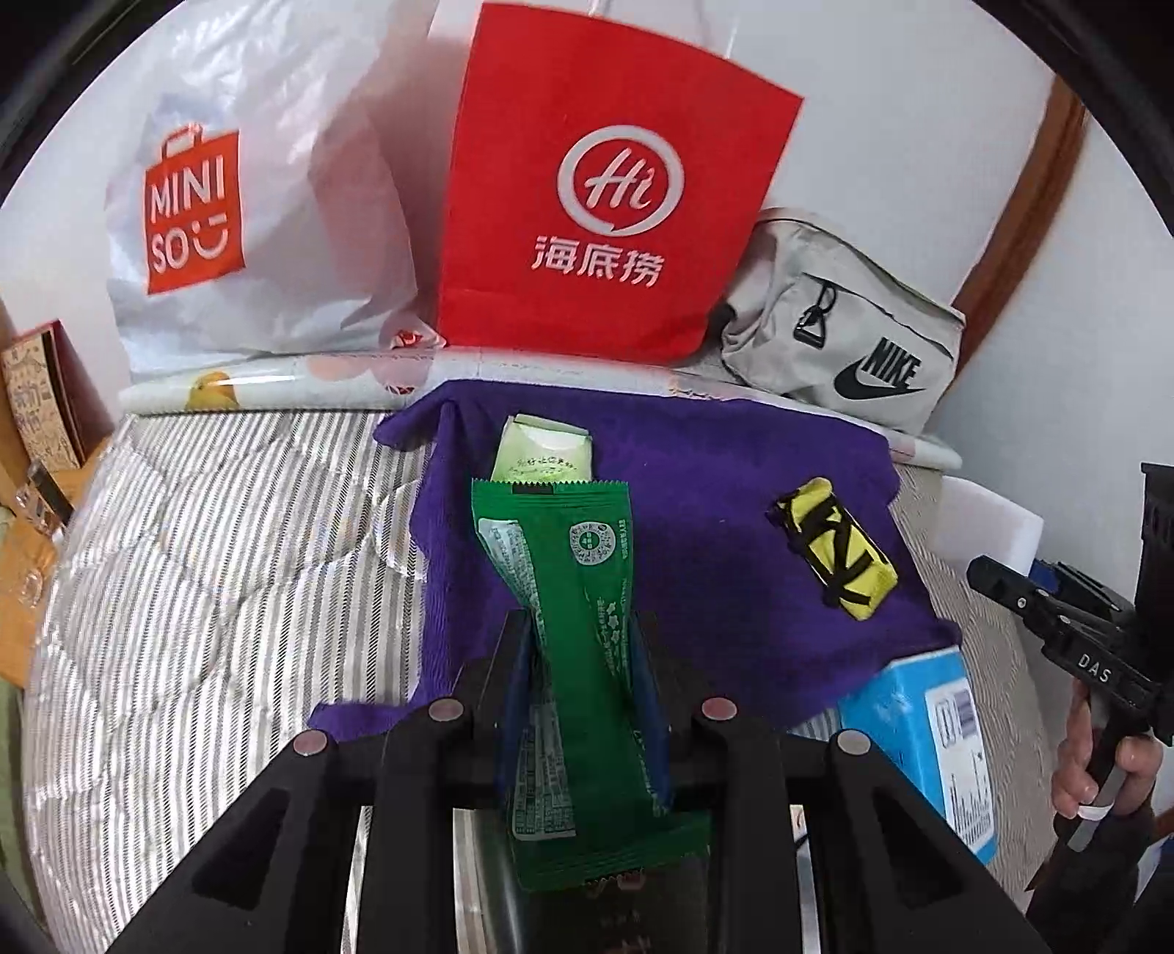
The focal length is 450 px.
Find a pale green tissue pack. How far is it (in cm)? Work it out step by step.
Location: (544, 450)
Edge pixels: (498, 447), (592, 454)
Apparent size = √((592 - 498)² + (454 - 447)²) = 94 px
Real size ≈ 5.4 cm
Depth = focal length × real size / apparent size = 450 × 5.4 / 94 = 25.9 cm
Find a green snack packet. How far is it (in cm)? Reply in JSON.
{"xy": [579, 624], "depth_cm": 12.0}
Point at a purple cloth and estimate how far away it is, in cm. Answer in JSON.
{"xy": [697, 529], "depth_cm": 28.0}
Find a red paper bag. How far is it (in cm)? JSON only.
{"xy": [609, 184], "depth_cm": 24.2}
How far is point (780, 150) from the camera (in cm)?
22.3
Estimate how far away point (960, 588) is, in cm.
33.6
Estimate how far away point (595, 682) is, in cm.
11.2
